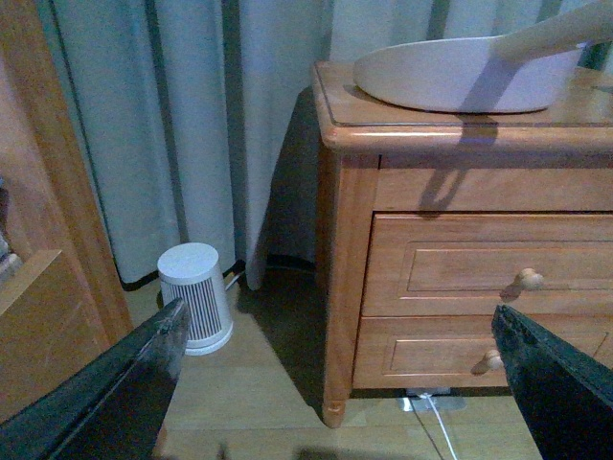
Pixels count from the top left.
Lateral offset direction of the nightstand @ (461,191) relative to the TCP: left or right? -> Hmm, right.
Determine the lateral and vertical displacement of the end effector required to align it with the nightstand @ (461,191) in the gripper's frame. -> Move the gripper 0.148 metres to the right and 0.084 metres down.
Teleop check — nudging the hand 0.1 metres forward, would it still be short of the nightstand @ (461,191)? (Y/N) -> Y
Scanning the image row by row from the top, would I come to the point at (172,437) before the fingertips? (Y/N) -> N.
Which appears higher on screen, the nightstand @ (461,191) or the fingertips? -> In the picture, the nightstand @ (461,191) appears higher than the fingertips.
